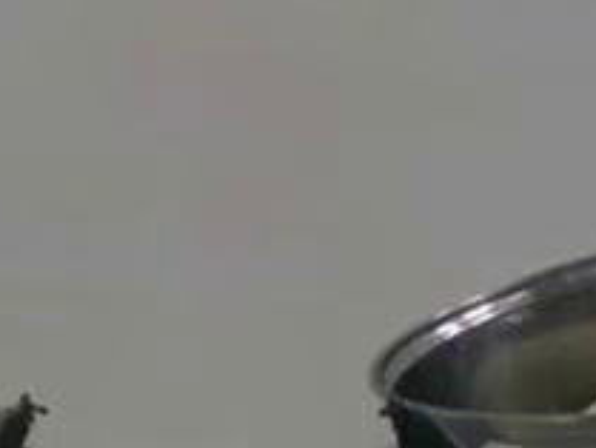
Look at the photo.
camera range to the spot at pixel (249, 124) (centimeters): 67.9
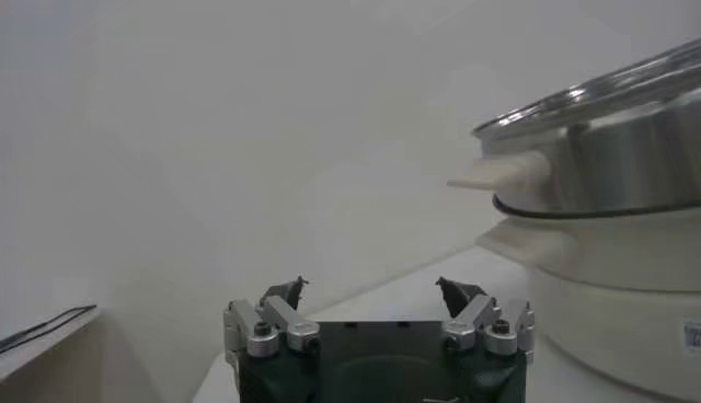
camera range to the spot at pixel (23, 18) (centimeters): 58.4
